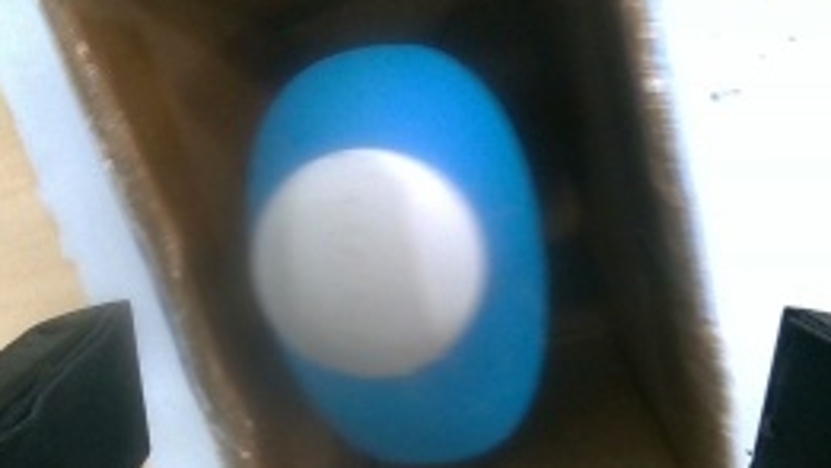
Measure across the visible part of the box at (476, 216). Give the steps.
True size ≈ 9.7 cm
Endpoints: (164, 292), (675, 169)
Size in pixels = √((675 - 164)² + (292 - 169)²) = 526 px
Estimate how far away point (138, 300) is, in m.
0.325
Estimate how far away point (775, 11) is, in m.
0.251
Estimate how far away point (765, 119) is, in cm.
26.0
